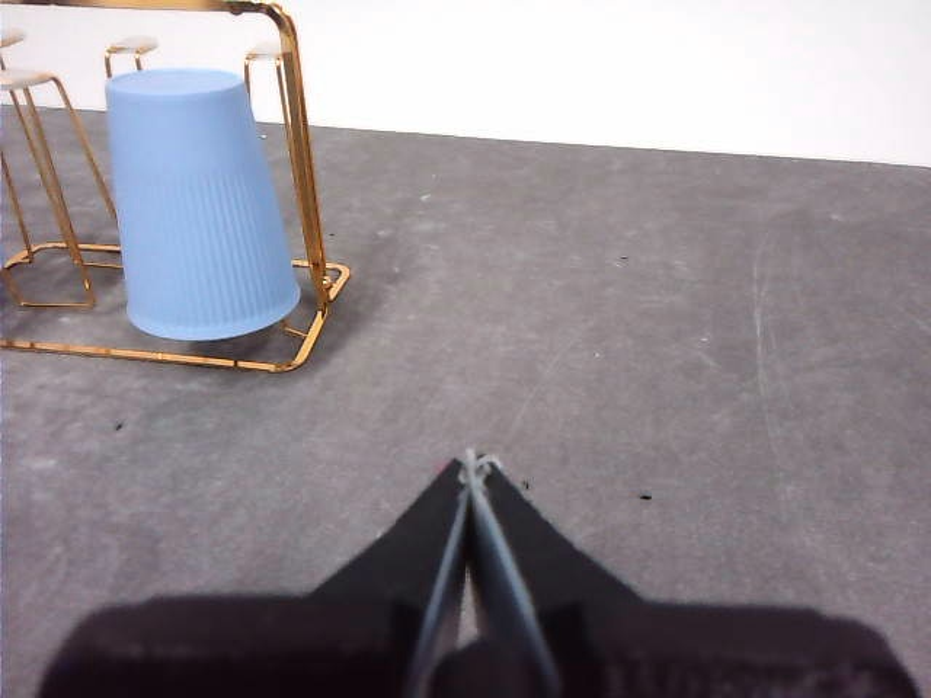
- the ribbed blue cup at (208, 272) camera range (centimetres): 29.5
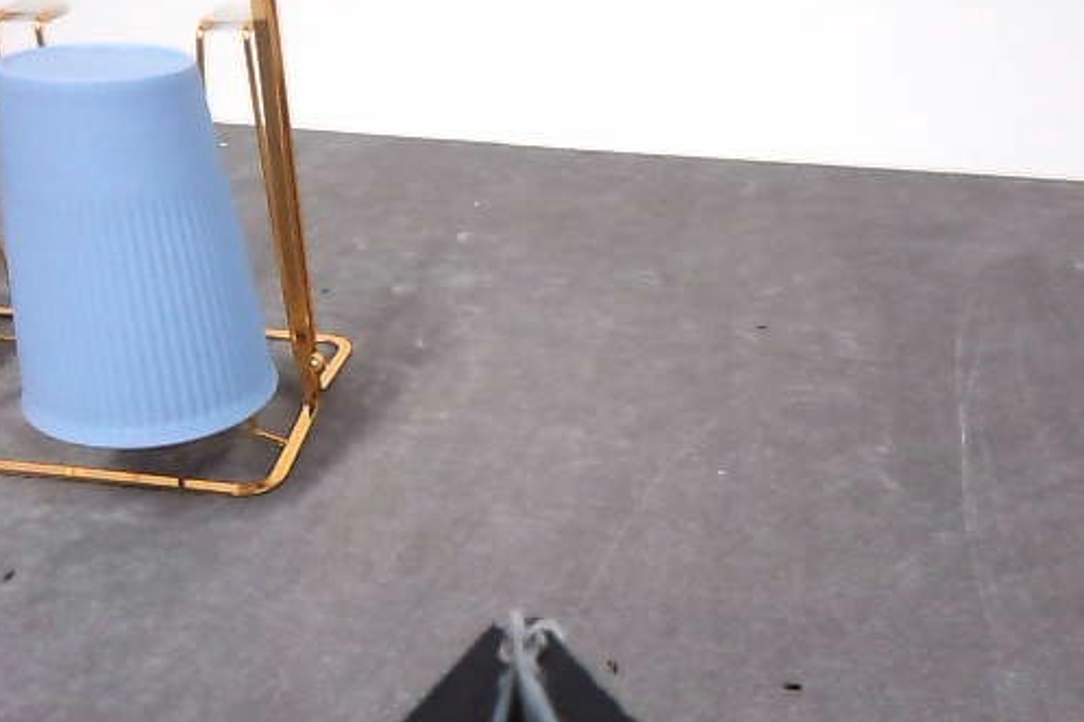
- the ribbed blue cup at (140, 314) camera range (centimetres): 29.3
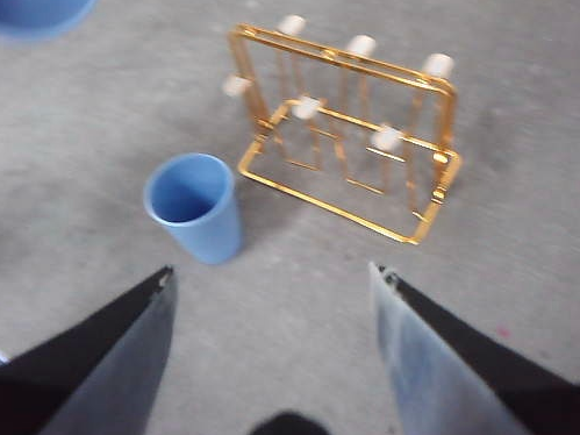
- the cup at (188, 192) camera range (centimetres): 54.6
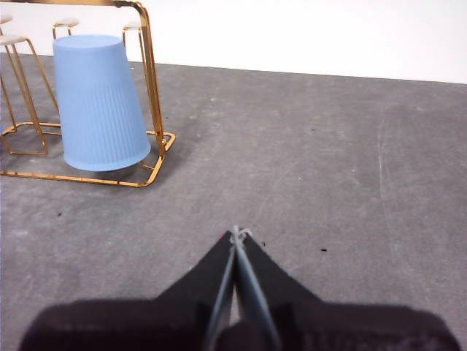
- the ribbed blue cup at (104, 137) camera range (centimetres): 29.5
